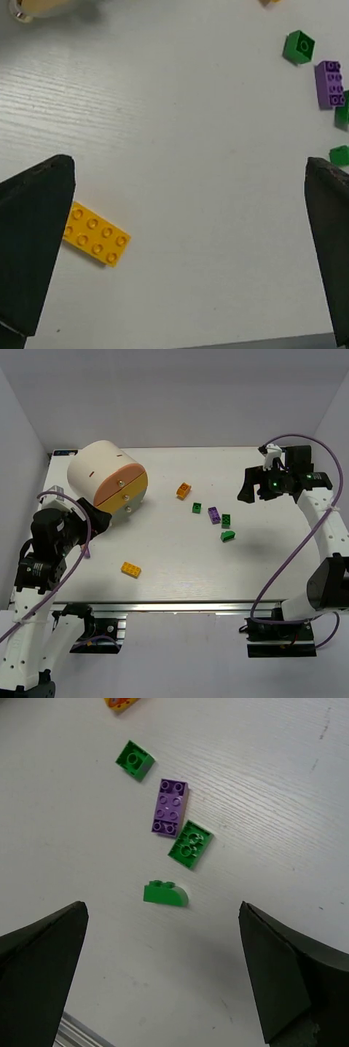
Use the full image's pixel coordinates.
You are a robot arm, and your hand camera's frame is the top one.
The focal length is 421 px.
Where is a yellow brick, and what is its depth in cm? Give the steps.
Position in the image: (96, 233)
Edge pixels: (84, 252), (103, 219)
Apparent size = √((103 − 84)² + (252 − 219)²) = 38 px
Physical size ≈ 3.2 cm
Depth = focal length × physical size / apparent size = 421 × 3.2 / 38 = 35.5 cm
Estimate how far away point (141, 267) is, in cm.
40.8
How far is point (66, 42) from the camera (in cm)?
39.2
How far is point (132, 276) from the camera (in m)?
0.402
